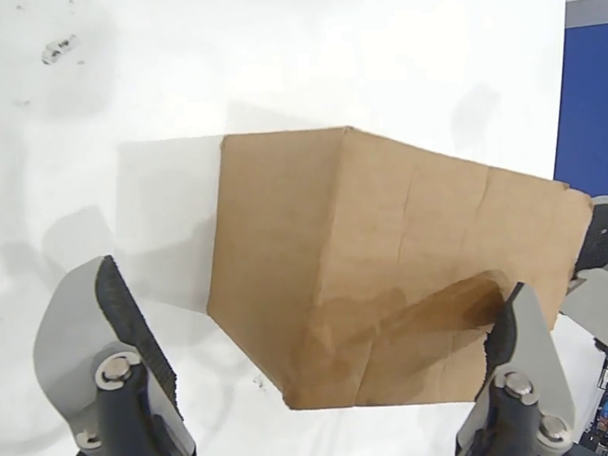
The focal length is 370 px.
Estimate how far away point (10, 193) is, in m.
0.111
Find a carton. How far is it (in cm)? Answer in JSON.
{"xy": [380, 287], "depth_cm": 10.7}
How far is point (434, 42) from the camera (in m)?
0.224
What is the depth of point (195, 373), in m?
0.173
